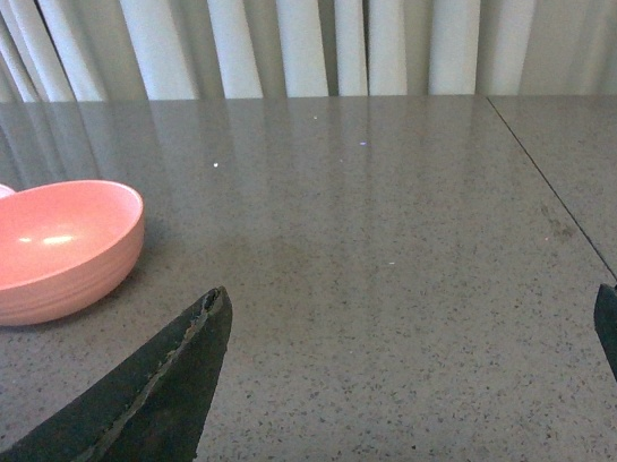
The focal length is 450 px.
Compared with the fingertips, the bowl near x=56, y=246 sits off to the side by 0.256 m left.
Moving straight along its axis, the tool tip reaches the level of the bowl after 0.215 m.
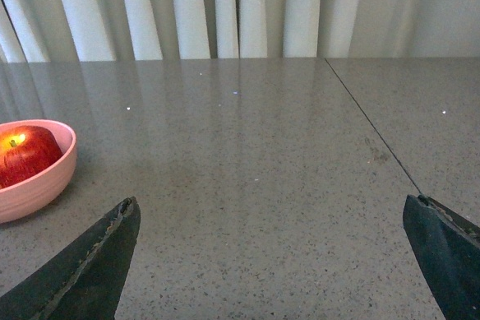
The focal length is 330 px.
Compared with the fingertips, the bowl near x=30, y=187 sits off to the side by 0.178 m left.
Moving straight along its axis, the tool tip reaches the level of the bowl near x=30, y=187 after 0.132 m.
